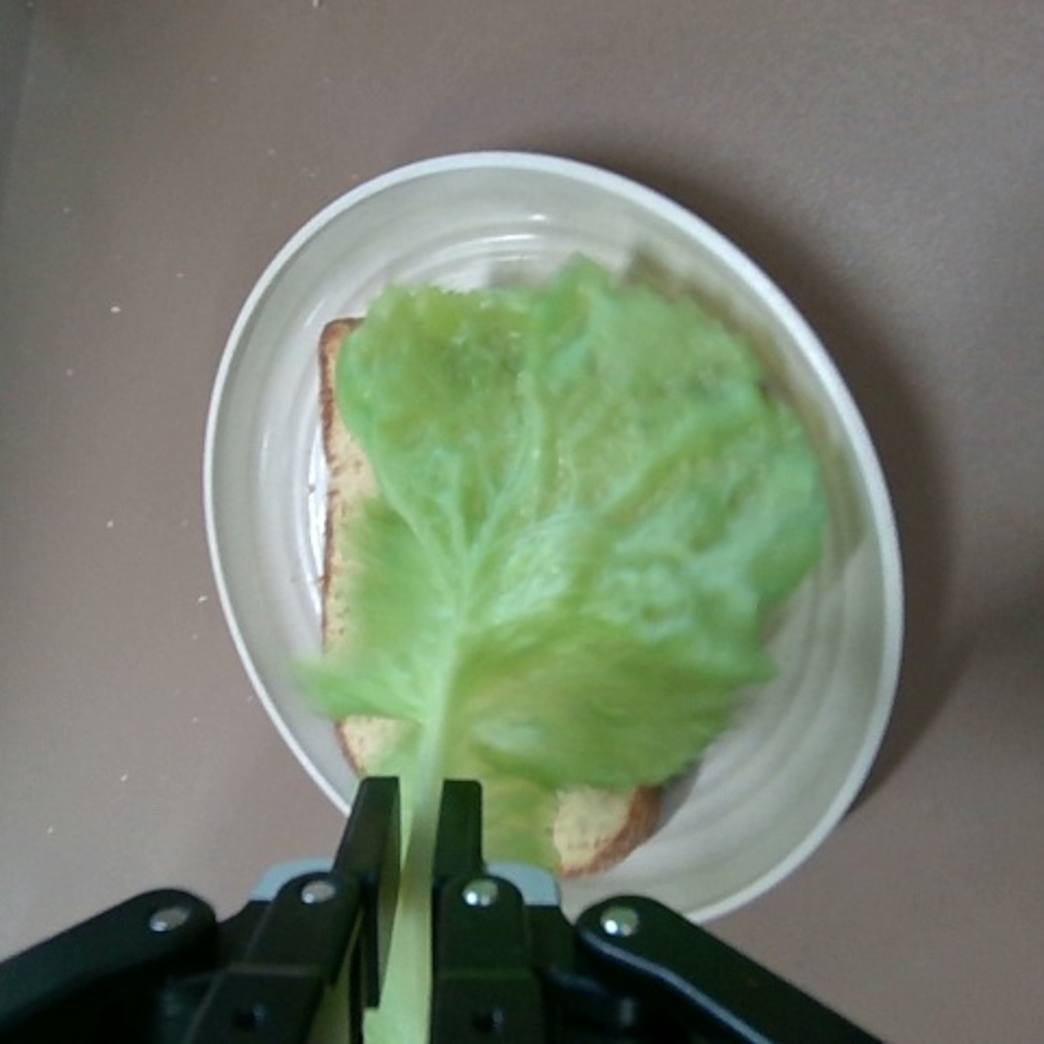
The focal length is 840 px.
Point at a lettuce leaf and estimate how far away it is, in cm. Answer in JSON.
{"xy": [590, 527], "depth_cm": 16.9}
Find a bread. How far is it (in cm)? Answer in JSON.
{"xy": [599, 825], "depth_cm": 20.2}
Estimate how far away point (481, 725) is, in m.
0.168
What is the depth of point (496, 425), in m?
0.180
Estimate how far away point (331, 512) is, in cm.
21.8
